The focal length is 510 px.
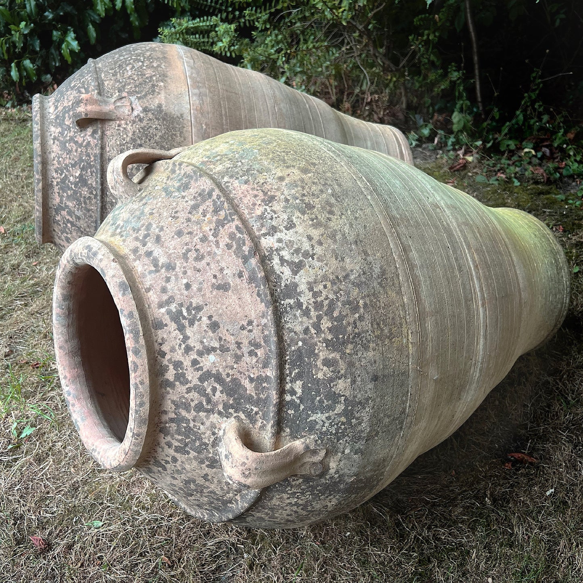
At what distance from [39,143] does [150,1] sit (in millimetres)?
3448

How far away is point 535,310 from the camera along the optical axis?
2133 mm

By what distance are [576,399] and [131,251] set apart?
213 cm

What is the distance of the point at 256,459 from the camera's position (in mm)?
1156

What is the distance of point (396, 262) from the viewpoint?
52.5 inches

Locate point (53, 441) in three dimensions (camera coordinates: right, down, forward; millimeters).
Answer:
(-1248, 786, 2654)

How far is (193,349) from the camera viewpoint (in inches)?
48.5

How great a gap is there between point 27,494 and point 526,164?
138 inches

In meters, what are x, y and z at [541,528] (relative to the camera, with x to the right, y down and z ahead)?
(1.02, 0.97, 2.06)

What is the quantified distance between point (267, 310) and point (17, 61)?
5386 millimetres

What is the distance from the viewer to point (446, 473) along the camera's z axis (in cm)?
225

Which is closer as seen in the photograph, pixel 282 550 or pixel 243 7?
pixel 282 550

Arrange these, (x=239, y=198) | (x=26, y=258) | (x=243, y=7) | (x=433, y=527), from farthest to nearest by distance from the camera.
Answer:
1. (x=243, y=7)
2. (x=26, y=258)
3. (x=433, y=527)
4. (x=239, y=198)

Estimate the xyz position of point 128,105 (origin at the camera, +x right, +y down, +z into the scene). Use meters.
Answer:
(-0.69, -0.79, 2.15)

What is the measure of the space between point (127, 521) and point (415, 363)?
1.69 metres

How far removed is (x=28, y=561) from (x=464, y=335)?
2.12 metres

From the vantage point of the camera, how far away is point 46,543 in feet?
7.52

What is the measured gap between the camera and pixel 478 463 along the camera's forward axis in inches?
89.3

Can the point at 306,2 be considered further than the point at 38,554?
Yes

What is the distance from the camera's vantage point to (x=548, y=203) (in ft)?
10.1

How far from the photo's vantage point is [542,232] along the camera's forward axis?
2.48m

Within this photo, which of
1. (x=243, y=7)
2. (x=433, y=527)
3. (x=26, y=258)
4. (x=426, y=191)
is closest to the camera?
(x=426, y=191)

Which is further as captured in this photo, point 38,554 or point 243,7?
point 243,7
